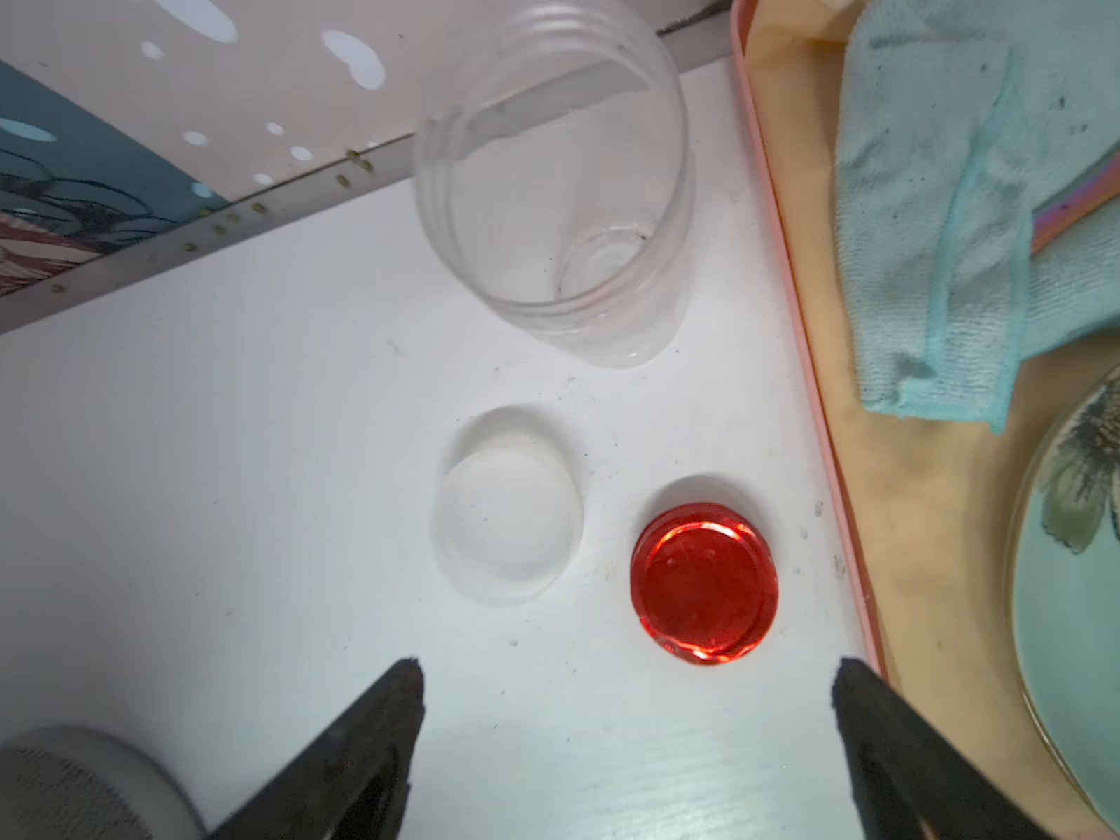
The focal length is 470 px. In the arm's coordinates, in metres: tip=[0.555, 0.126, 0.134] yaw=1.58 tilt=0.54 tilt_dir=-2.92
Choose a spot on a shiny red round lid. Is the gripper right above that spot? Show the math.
Shiny red round lid: pixel (703, 572)
Where the gripper would land: (657, 558)
Gap right in the picture ≈ 0.020 m
Gap up in the picture ≈ -0.005 m
Picture right, in the arm's axes = (cos(yaw), sin(yaw)) = (cos(1.58), sin(1.58)) = (-0.009, 1.000)
Picture up, in the arm's axes = (-sin(yaw), cos(yaw)) = (-1.000, -0.009)
Move = gap right × picture right + gap up × picture up = 0.020 × (-0.009, 1.000) + (-0.005) × (-1.000, -0.009) = (0.005, 0.020) m
New position = tip + move = (0.555, 0.126) + (0.005, 0.020) = (0.560, 0.146) m
Length of the move = √(0.005² + 0.020²) = 0.021 m
Lined up (within 0.02 m)? 0.021 ≥ 0.02, so no
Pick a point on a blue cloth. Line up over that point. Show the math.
Blue cloth: pixel (993, 94)
Where the gripper would land: (657, 558)
Gap right in the picture ≈ 0.116 m
Gap up in the picture ≈ 0.157 m
Picture right, in the arm's axes = (cos(yaw), sin(yaw)) = (cos(1.58), sin(1.58)) = (-0.009, 1.000)
Picture up, in the arm's axes = (-sin(yaw), cos(yaw)) = (-1.000, -0.009)
Move = gap right × picture right + gap up × picture up = 0.116 × (-0.009, 1.000) + 0.157 × (-1.000, -0.009) = (-0.158, 0.115) m
New position = tip + move = (0.555, 0.126) + (-0.158, 0.115) = (0.397, 0.241) m
Length of the move = √((-0.158)² + 0.115²) = 0.195 m
Lined up before moving (within 0.02 m)? 0.195 ≥ 0.02, so no
